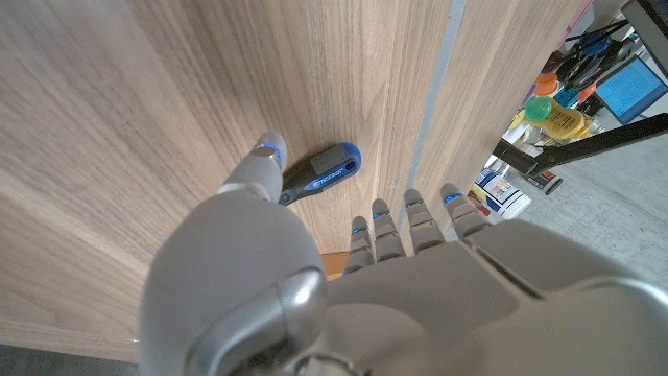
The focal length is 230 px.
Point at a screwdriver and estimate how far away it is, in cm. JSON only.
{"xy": [318, 173], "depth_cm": 22.2}
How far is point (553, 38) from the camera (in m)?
0.34
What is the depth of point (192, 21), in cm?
12.8
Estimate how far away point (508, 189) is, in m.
0.89
